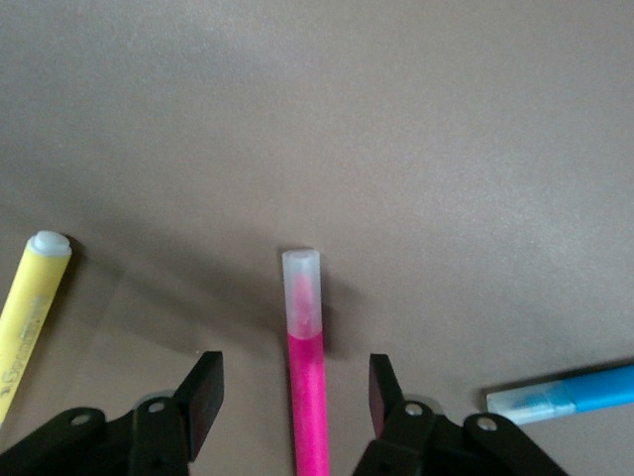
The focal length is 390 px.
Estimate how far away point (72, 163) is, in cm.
15.4
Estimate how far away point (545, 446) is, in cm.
19.4
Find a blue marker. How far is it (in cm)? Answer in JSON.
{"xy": [604, 389], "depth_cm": 17.6}
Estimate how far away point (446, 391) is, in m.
0.184
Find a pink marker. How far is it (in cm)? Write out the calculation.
Position in the image: (300, 263)
Opposite edges: (289, 363), (323, 362)
Size in the image = √((323 − 289)² + (363 − 362)²) = 34 px
Physical size ≈ 1.5 cm
Distance from the camera = focal length × physical size ÷ size in the image = 390 × 1.5 ÷ 34 = 17.2 cm
